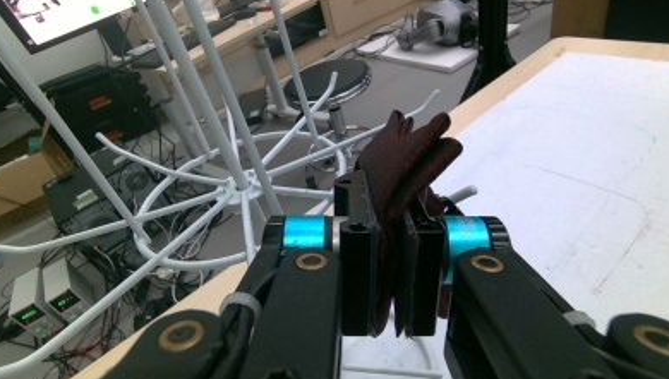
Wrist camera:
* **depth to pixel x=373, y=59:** 2.62 m.
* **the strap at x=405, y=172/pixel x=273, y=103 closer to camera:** The strap at x=405, y=172.
